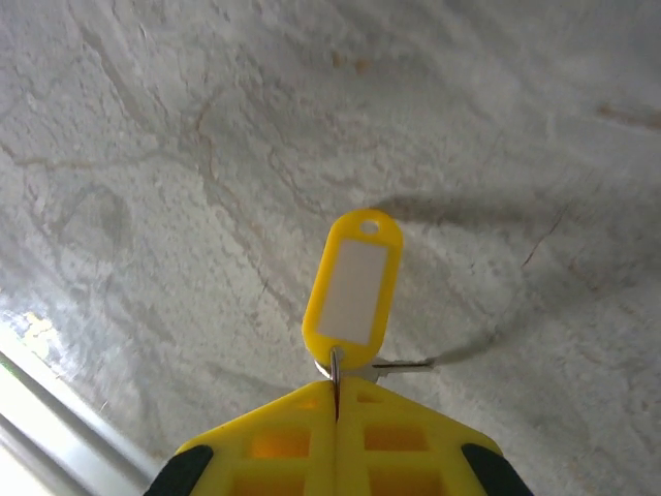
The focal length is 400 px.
- the yellow key tag span across: 0.021 m
- the yellow key tag major axis length: 0.040 m
- estimated depth of the yellow key tag: 0.107 m
